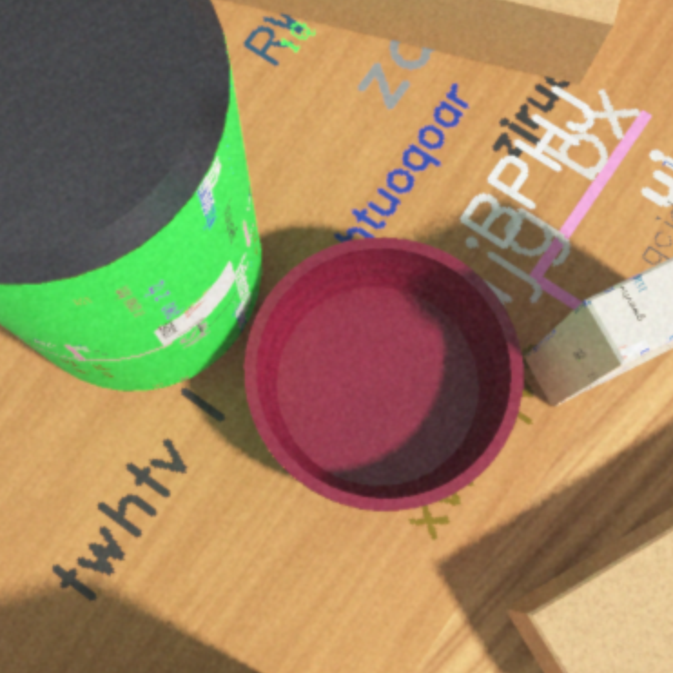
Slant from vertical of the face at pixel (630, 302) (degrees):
90
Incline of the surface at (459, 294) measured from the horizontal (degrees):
81
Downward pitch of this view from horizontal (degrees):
79
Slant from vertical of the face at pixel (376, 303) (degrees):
90
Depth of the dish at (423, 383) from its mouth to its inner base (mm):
21
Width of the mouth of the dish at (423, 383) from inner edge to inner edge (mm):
59
